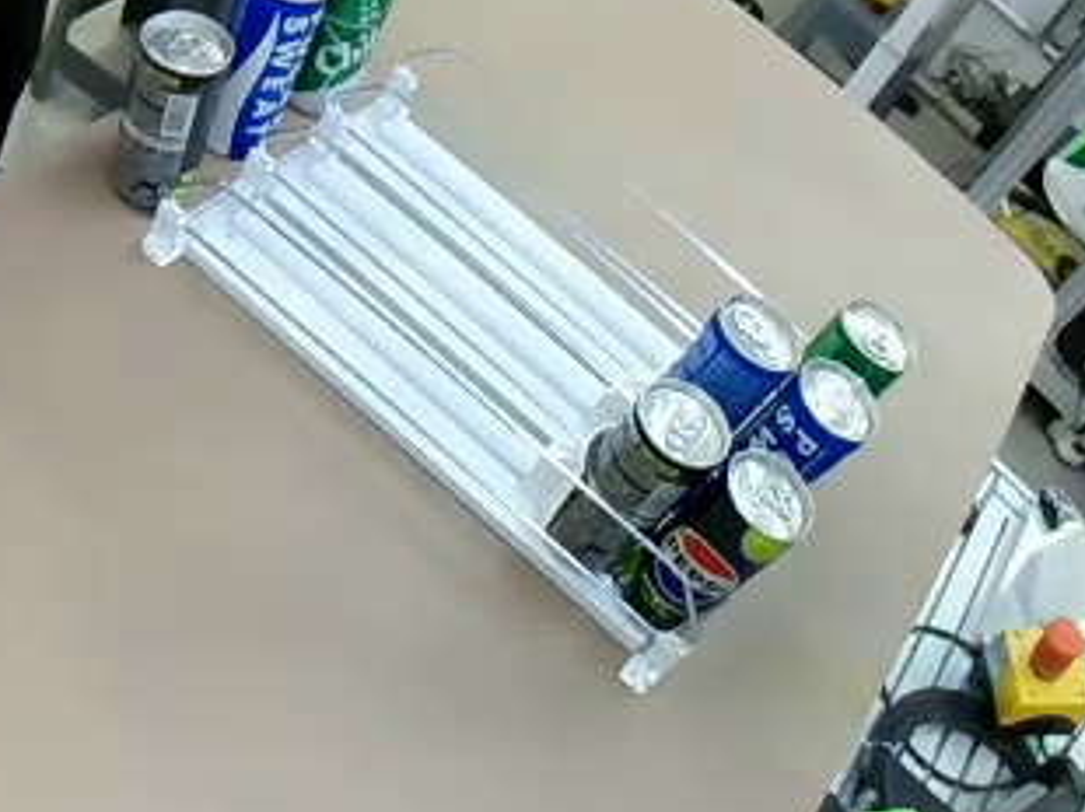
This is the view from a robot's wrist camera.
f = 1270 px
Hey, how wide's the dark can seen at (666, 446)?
5.3 cm

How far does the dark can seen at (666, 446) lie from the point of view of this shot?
60.2 cm

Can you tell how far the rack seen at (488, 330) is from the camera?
76.4 cm

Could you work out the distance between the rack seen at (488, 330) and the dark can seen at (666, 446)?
19.4 cm

